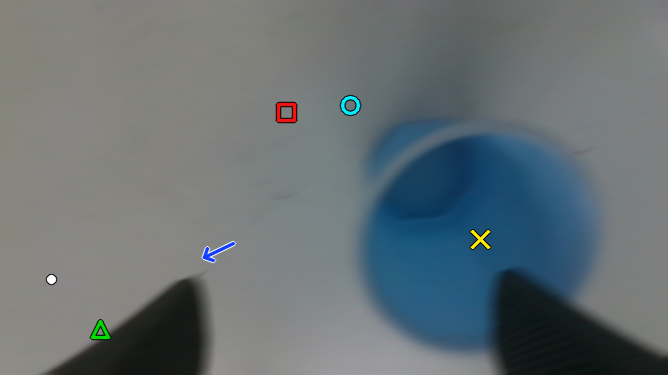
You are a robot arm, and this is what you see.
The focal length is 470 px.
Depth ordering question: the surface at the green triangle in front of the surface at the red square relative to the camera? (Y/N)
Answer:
N.
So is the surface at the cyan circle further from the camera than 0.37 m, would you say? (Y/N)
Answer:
N.
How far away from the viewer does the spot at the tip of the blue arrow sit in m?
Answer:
0.215 m from the camera.
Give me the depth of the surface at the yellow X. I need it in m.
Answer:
Approximately 0.201 m.
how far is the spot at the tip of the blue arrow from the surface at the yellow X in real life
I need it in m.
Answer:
My estimate is 0.123 m.
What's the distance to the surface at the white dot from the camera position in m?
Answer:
The depth is 0.215 m.
